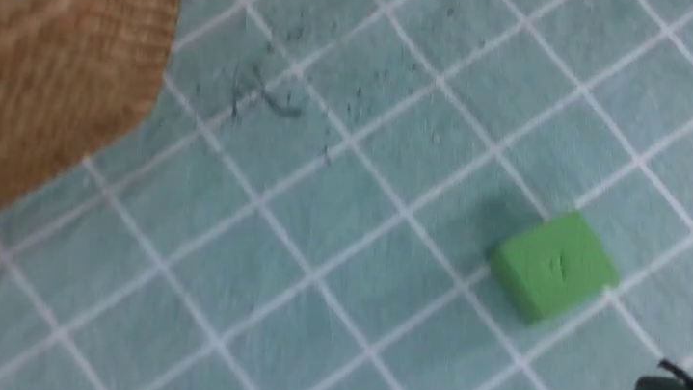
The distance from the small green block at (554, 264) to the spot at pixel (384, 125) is 4 inches.
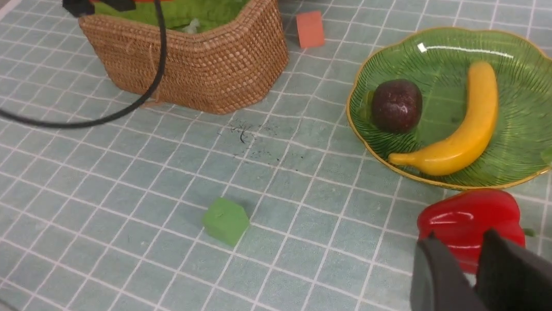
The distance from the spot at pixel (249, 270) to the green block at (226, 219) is 2 inches.
